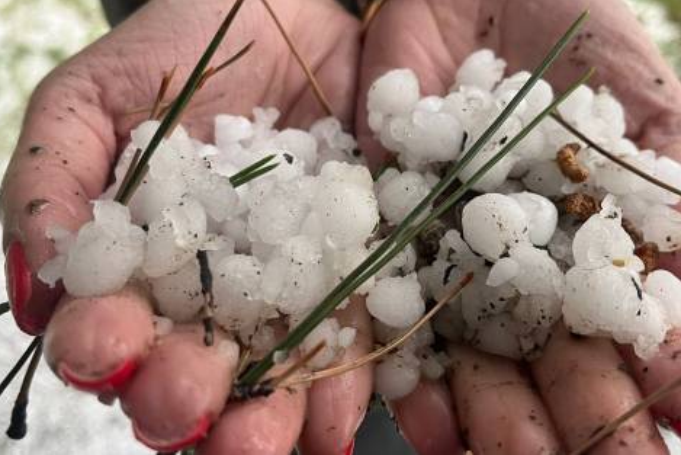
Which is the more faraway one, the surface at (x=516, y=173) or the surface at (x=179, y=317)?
The surface at (x=516, y=173)

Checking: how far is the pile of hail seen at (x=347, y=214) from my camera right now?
30.9 cm

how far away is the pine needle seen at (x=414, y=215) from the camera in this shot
30.1 cm

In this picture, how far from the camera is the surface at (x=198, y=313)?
30.1 cm

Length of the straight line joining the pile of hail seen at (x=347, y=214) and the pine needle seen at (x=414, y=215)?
1.7 cm

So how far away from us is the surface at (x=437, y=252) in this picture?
33.0 cm

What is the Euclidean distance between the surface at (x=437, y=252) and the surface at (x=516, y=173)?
3.2 cm

